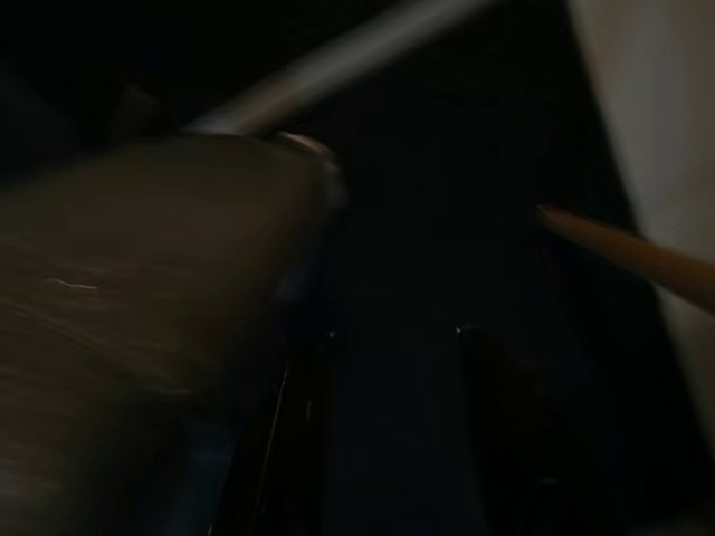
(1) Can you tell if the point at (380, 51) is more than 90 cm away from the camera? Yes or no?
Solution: No.
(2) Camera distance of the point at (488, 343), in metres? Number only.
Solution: 0.097
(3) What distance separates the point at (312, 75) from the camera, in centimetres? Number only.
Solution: 55.6
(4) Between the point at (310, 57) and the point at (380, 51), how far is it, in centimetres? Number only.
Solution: 8.8
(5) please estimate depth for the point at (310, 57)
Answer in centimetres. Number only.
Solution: 55.2
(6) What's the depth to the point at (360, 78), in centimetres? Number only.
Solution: 56.4
